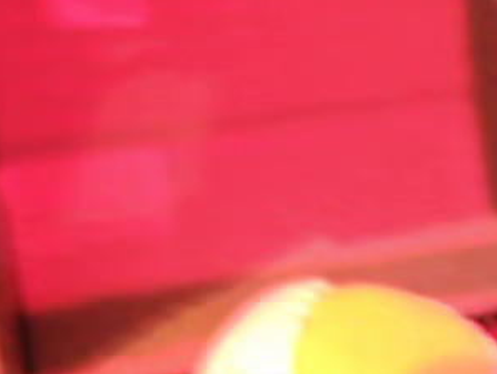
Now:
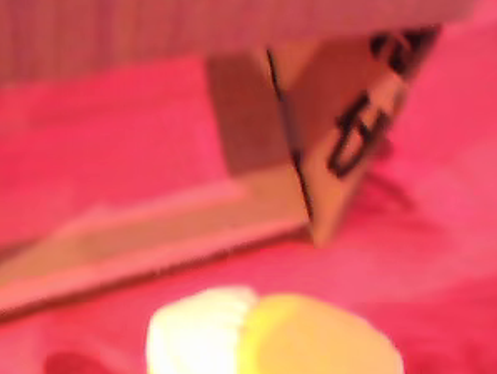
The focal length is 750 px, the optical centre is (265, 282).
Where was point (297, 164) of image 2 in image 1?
out of view
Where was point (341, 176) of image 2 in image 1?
out of view
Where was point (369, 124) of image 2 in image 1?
out of view
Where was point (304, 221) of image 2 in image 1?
out of view
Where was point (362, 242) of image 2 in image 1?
out of view
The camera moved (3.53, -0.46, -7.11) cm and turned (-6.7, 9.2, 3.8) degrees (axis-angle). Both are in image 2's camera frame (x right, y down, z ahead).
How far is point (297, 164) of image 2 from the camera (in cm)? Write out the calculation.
Same point in image 1: out of view, so can't triangulate
Estimated depth ≈ 26.2 cm
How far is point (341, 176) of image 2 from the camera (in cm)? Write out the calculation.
Same point in image 1: out of view, so can't triangulate
Estimated depth ≈ 24.5 cm
